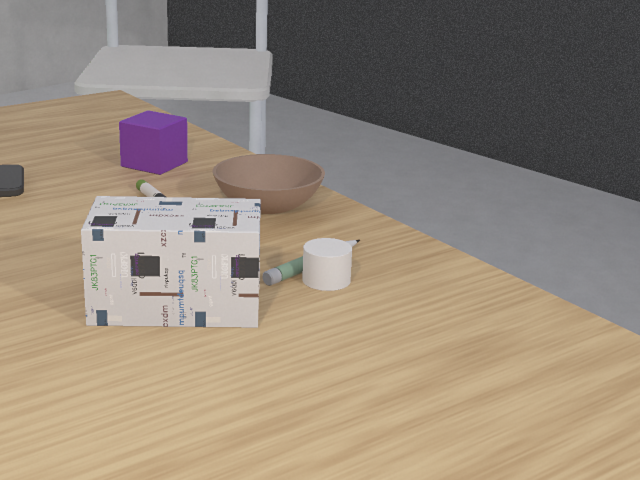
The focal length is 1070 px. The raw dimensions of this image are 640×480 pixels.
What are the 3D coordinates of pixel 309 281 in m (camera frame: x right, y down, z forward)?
(-0.008, 0.032, 0.824)

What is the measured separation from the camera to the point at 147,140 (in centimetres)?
104.6

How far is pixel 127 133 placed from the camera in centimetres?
105.5

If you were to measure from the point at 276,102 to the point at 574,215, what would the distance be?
4.631 ft

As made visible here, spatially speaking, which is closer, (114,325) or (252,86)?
(114,325)

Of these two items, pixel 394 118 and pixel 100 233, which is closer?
pixel 100 233

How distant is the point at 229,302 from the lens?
75.0 cm

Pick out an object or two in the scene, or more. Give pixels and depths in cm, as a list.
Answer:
- bowl [269, 177]: 101.8 cm
- box [172, 262]: 73.7 cm

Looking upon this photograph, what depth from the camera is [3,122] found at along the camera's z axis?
3.944 feet

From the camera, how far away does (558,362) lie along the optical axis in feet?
2.387

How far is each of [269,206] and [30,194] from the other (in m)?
0.230

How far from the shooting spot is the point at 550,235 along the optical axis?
113.15 inches

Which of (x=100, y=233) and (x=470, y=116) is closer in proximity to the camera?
(x=100, y=233)

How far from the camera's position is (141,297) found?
746 millimetres

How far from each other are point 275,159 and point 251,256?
29.7cm

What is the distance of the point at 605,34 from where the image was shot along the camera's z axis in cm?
308.3

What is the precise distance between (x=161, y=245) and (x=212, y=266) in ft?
0.124

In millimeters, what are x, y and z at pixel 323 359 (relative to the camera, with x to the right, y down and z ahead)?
(2, 81, 720)
